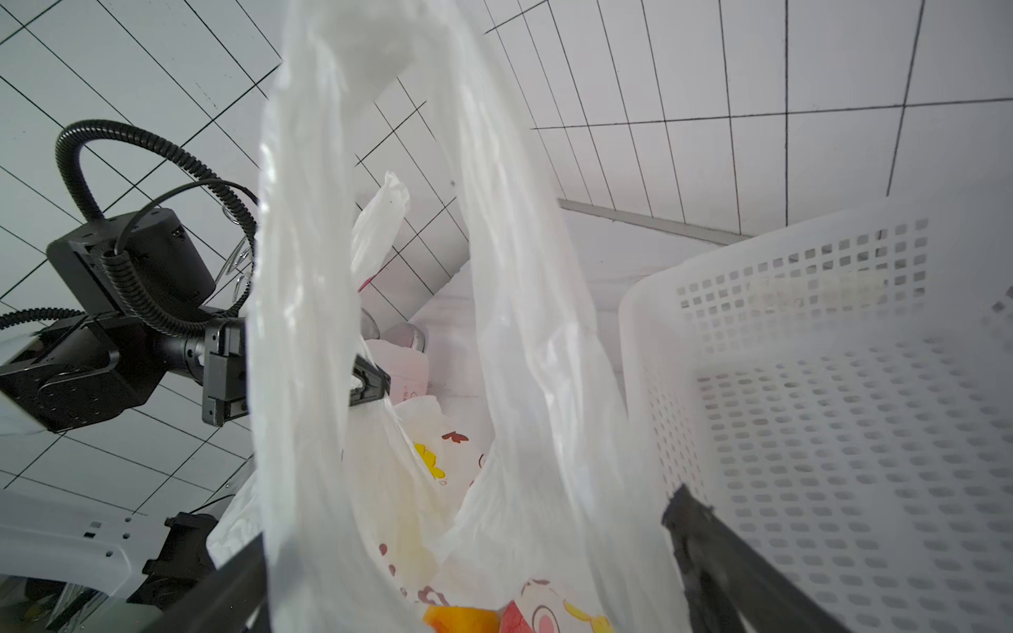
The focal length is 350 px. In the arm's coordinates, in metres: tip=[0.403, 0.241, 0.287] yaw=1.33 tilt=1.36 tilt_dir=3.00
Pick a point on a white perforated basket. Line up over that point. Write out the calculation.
White perforated basket: pixel (822, 384)
Where the gripper would land: below the picture
Gap right in the picture ≈ 0.191 m
Gap up in the picture ≈ 0.161 m
Picture right, in the arm's axes = (cos(yaw), sin(yaw)) = (cos(1.33), sin(1.33)) = (0.238, 0.971)
Picture up, in the arm's axes = (-sin(yaw), cos(yaw)) = (-0.971, 0.238)
Move = gap right × picture right + gap up × picture up = 0.191 × (0.238, 0.971) + 0.161 × (-0.971, 0.238) = (-0.111, 0.224) m
Target = tip + move = (0.403, 0.241) + (-0.111, 0.224) = (0.292, 0.465) m
Distance to move = √((-0.111)² + 0.224²) = 0.250 m
Already lined up (within 0.02 m)? 0.250 ≥ 0.02, so no
